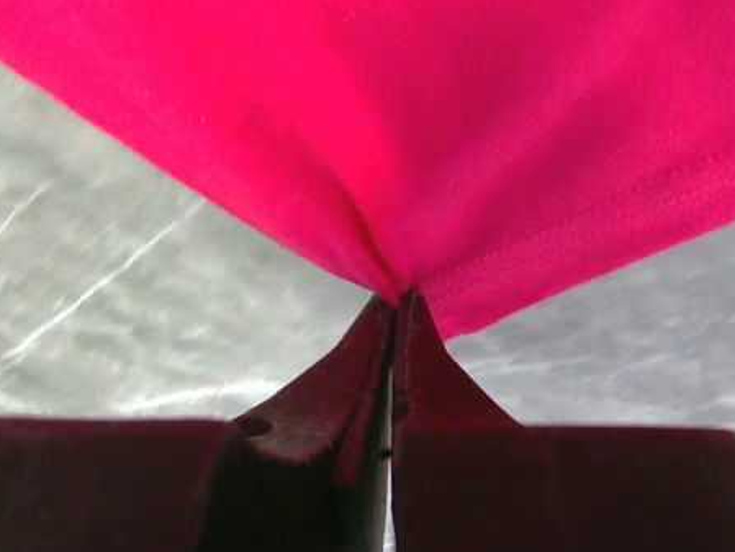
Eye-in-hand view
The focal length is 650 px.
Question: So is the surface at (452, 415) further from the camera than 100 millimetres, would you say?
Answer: no

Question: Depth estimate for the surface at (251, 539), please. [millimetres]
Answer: 42 millimetres

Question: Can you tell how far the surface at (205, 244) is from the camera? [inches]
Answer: 5.4 inches

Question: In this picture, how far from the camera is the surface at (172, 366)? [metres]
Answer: 0.173 metres

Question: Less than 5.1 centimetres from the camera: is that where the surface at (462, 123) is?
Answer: no

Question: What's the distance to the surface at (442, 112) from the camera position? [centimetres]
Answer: 11.2 centimetres

